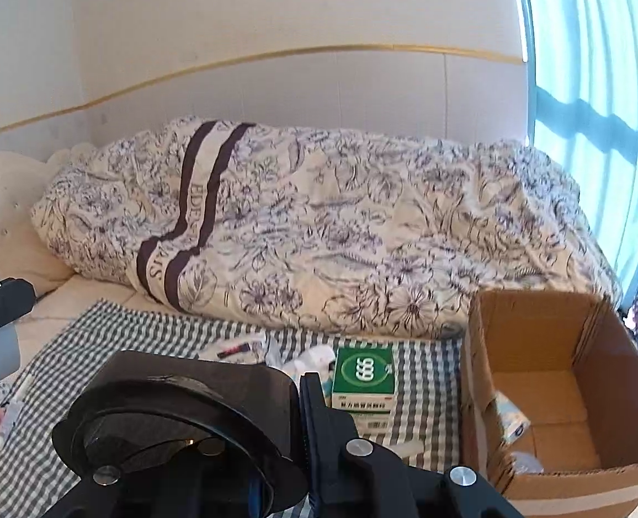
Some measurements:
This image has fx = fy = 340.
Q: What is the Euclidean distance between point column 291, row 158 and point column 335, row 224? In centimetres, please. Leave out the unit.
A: 26
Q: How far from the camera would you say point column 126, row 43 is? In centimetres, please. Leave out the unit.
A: 122
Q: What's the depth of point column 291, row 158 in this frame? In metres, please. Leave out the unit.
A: 0.88
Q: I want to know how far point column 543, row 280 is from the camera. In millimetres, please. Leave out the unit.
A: 508
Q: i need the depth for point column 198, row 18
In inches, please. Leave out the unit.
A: 45
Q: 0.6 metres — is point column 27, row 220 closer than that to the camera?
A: no
